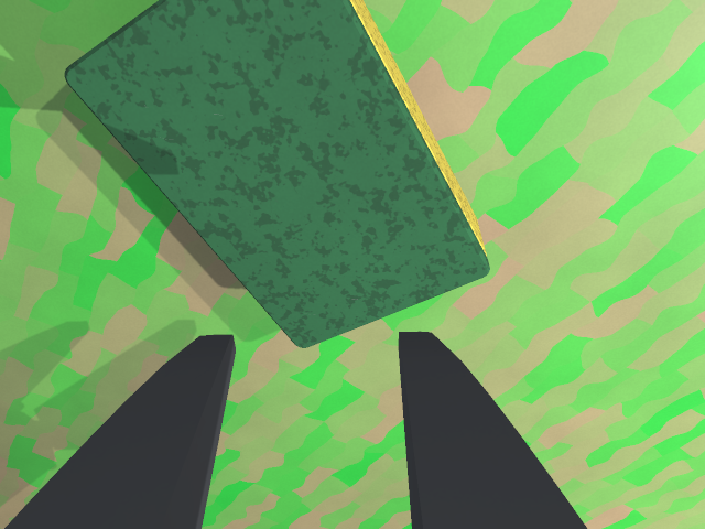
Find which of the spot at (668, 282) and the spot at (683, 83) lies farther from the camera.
the spot at (668, 282)
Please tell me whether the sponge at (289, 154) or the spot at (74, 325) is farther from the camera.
the spot at (74, 325)
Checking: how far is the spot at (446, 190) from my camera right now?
around 156 mm
